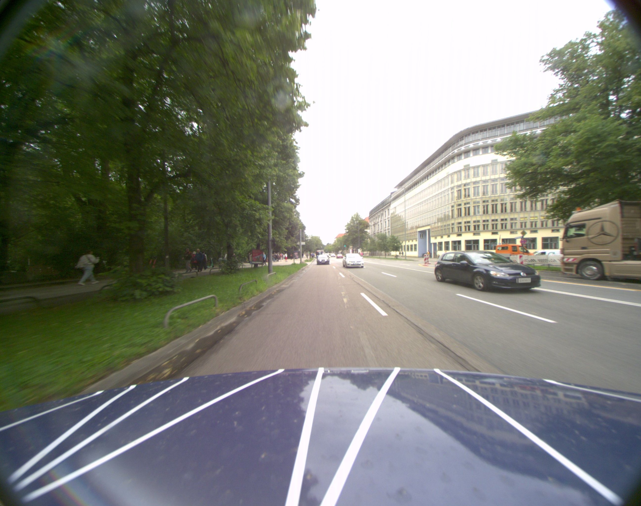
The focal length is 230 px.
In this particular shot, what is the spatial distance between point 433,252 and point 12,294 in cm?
5695

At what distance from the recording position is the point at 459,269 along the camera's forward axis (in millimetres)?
9245

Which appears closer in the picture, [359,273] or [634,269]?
[634,269]

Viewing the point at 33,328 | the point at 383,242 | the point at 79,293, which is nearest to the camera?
the point at 33,328

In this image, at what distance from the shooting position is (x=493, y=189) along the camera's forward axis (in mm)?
42762

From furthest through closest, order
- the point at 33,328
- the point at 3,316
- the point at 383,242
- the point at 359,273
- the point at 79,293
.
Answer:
the point at 383,242, the point at 359,273, the point at 79,293, the point at 3,316, the point at 33,328

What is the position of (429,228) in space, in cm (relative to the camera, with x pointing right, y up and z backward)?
(2531, 634, -5308)

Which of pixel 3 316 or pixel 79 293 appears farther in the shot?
pixel 79 293

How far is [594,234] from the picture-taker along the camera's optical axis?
11150 millimetres

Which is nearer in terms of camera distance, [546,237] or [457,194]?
[546,237]

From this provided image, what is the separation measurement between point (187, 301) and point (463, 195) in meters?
47.3

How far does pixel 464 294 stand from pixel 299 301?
20.1ft

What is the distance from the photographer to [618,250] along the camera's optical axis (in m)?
10.2

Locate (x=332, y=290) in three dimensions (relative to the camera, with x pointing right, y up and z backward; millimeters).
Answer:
(504, -1578, -10274)

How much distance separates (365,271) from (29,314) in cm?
1744

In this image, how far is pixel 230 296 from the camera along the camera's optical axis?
7.60m

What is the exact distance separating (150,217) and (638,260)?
20.2 meters

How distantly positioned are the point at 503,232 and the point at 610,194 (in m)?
29.5

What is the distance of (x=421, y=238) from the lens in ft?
193

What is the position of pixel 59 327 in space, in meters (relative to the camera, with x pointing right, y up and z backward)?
(-5.53, -1.53, -4.74)

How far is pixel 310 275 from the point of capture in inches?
669

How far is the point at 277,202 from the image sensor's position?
46.7ft

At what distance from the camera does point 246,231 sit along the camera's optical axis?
30.2 ft
